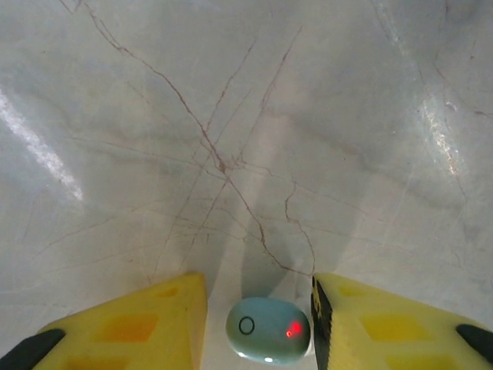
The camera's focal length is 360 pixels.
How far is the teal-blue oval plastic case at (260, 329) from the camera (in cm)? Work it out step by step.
Real span ≈ 2.1 cm
Opposite edges: (227, 323), (309, 339)
Apparent span = √((309 − 227)² + (339 − 323)²) = 84 px
Distance = focal length × real span / apparent span = 360 × 2.1 / 84 = 9.0 cm
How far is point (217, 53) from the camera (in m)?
0.080
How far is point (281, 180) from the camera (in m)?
0.090
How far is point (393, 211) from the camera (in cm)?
9.8
